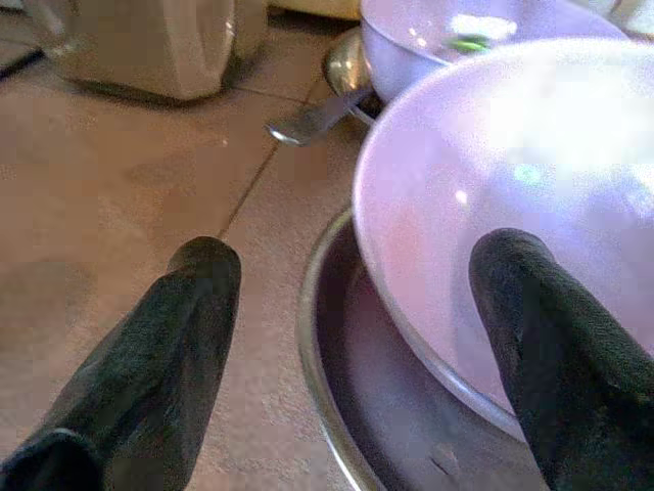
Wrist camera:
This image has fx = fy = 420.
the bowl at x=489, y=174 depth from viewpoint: 6 inches
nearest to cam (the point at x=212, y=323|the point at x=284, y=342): The point at x=212, y=323
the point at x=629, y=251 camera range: 6 inches
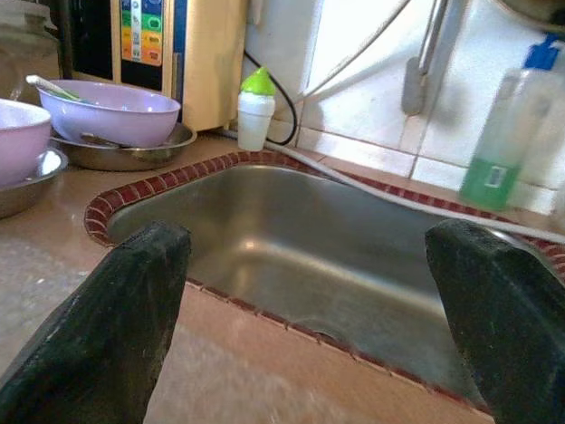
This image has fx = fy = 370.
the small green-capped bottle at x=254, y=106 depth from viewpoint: 20 inches
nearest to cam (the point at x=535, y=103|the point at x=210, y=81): The point at x=535, y=103
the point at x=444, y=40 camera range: 19 inches
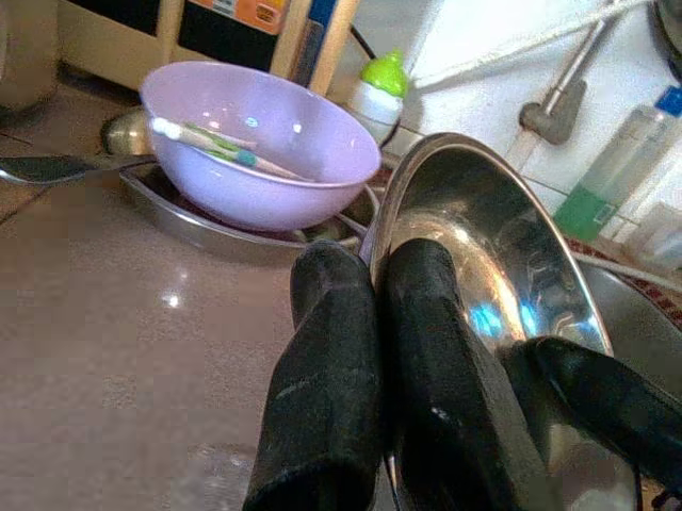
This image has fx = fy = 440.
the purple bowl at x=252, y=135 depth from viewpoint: 12 inches
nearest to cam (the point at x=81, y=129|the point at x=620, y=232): The point at x=81, y=129
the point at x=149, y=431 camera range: 6 inches
